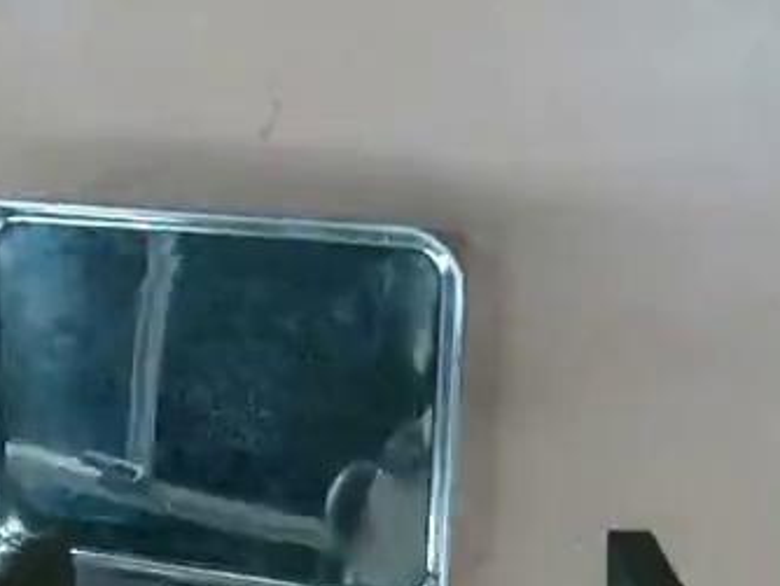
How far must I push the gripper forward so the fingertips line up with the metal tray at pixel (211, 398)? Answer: Estimated 11.7 inches.
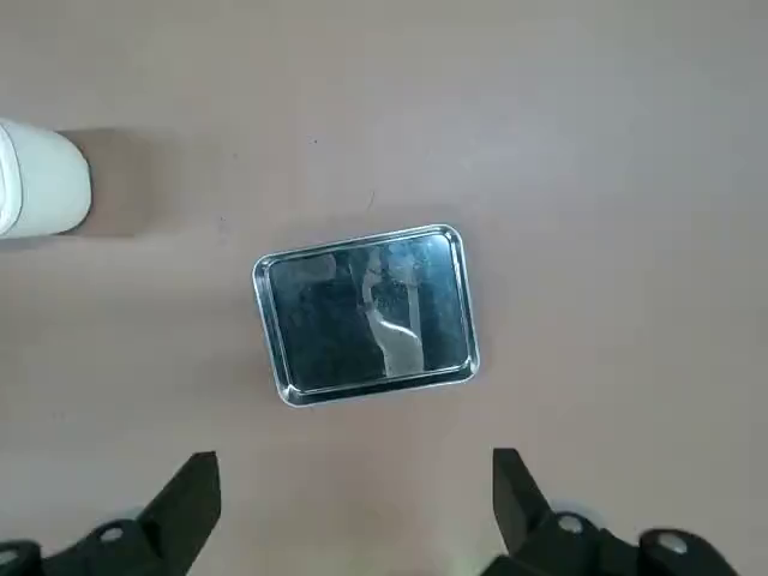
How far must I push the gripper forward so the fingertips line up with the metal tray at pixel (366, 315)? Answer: Estimated 17.4 inches.
